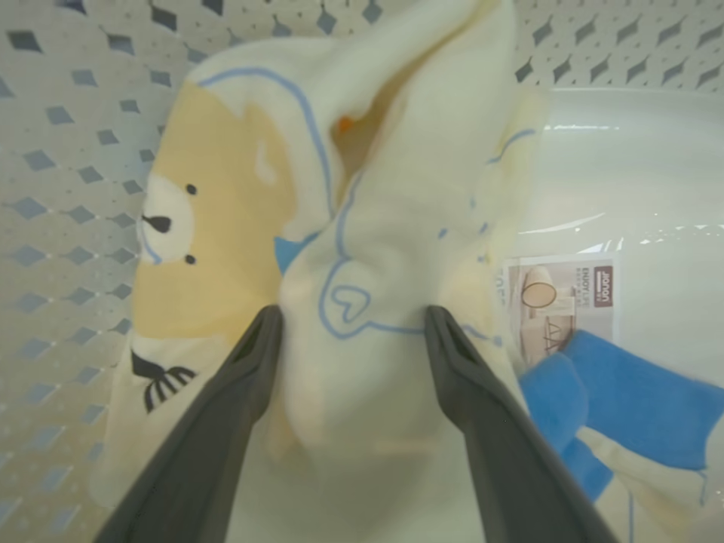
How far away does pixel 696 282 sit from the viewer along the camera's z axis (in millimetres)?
137

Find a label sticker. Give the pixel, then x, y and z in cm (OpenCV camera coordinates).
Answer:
[564,301], at (7.7, 1.1, 14.1)

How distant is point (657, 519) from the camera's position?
14.2 centimetres

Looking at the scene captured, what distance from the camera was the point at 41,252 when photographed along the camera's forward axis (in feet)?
0.322

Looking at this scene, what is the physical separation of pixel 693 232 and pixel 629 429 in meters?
0.077

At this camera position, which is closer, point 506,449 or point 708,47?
point 506,449

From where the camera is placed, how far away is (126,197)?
0.380ft

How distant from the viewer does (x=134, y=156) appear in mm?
109

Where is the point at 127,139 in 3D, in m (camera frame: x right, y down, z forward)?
(-0.067, -0.038, 0.103)

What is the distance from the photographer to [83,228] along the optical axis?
0.107 meters

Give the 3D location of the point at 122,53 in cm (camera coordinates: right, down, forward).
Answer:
(-5.8, -5.3, 8.6)

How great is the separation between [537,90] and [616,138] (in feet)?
0.118

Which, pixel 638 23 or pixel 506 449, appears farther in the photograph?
pixel 638 23

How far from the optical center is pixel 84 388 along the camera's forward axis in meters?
0.115

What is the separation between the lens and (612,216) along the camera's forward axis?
0.137m

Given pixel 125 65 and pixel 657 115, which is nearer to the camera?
pixel 125 65

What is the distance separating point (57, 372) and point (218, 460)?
3.02 inches

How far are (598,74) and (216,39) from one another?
0.114 metres
